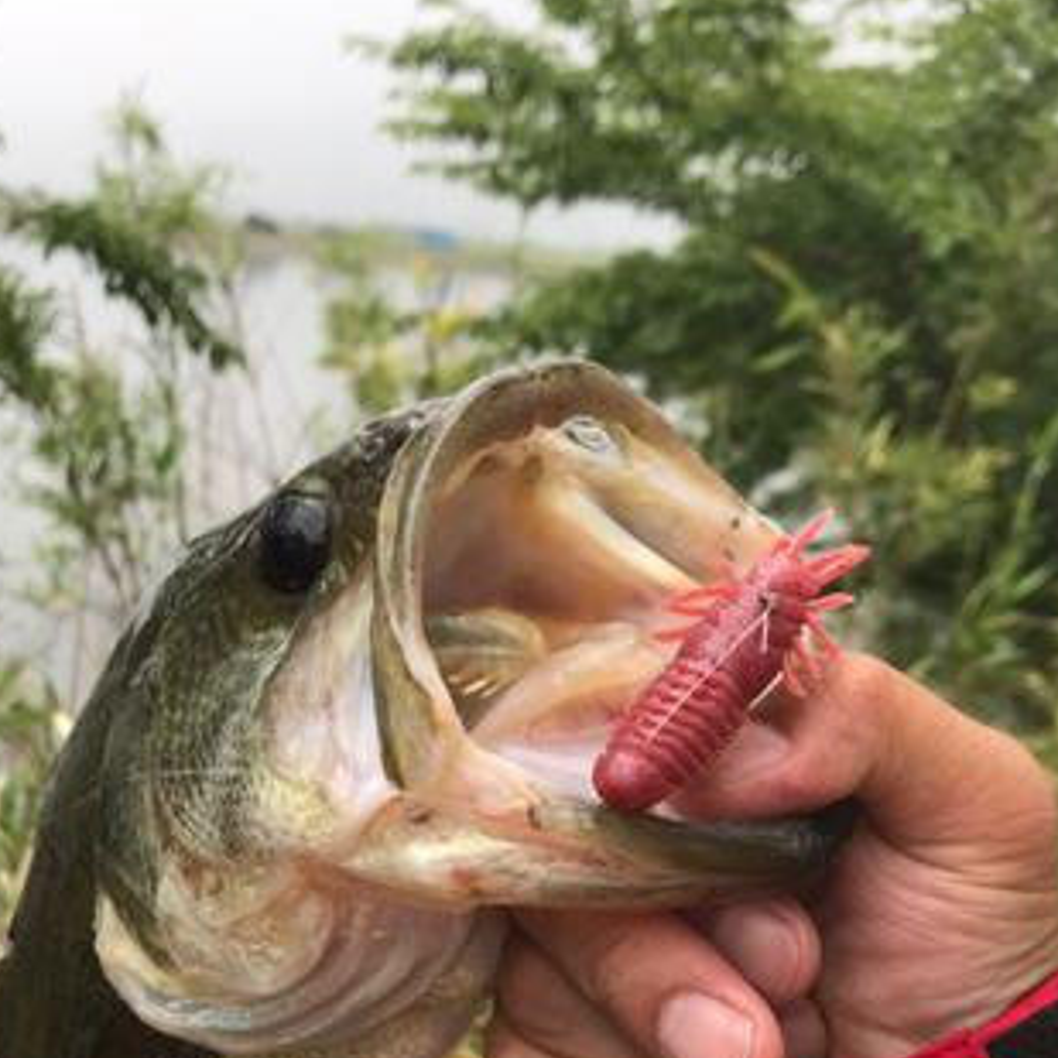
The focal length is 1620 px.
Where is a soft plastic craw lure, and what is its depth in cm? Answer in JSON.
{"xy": [720, 669], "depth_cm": 25.1}
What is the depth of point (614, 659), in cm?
28.1
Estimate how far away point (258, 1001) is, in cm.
30.5
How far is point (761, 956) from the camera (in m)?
0.301
